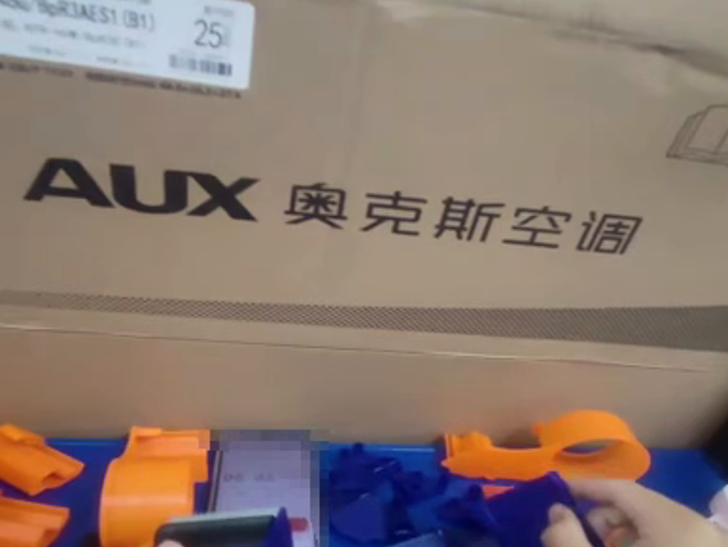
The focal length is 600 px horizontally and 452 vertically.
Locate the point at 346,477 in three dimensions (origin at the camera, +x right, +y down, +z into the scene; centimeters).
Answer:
(-1.5, 20.8, 43.9)

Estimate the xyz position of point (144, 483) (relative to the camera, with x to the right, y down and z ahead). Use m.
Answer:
(-0.134, 0.167, 0.340)

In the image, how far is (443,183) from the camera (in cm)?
39.2

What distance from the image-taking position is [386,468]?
455 mm

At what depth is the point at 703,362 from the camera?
49.4 centimetres

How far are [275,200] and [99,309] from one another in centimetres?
16.4

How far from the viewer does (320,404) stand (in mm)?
508

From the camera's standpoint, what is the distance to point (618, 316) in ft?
1.516

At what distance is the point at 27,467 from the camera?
0.400 m

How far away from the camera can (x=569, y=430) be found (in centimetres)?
47.2

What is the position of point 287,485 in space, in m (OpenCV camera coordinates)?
(-0.063, 0.225, 0.456)

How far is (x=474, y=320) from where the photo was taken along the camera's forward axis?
45.2 centimetres

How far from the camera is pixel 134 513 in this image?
323 mm
